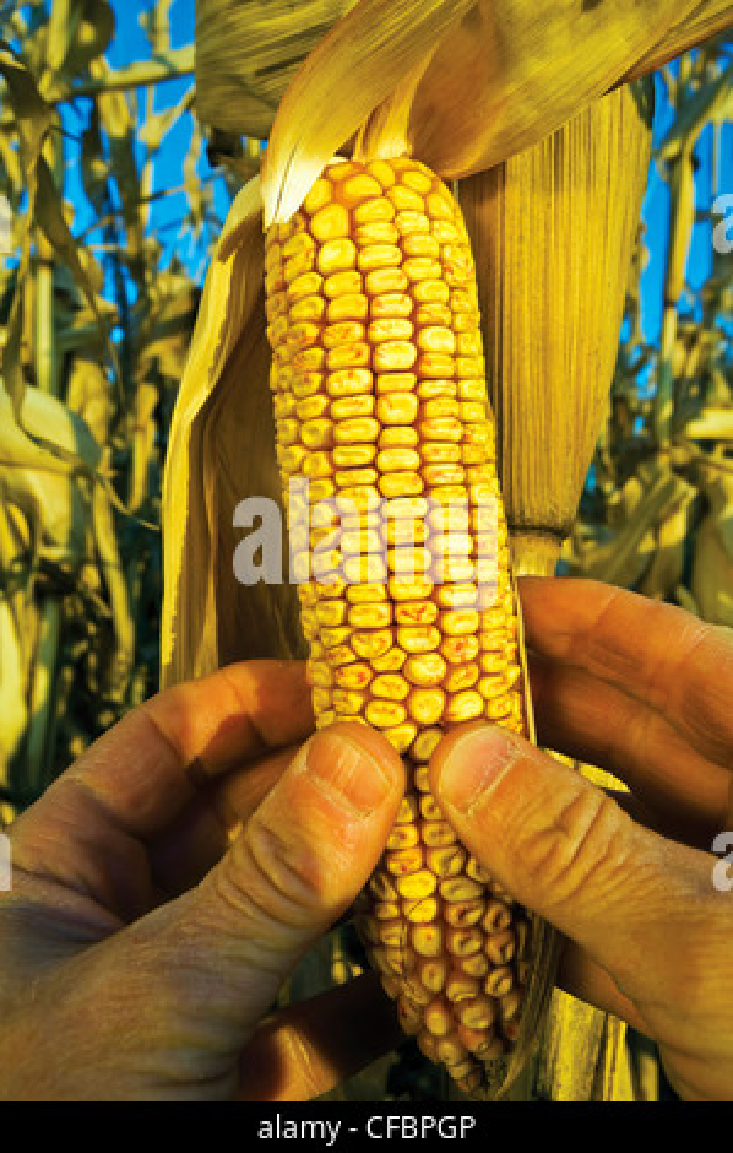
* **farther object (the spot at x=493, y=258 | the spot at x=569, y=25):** the spot at x=493, y=258
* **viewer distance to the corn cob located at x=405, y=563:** 23 centimetres
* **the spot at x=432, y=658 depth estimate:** 23 centimetres
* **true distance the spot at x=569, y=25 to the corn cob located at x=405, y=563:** 12 centimetres
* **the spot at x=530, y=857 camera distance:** 22 centimetres
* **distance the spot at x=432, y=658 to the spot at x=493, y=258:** 11 centimetres
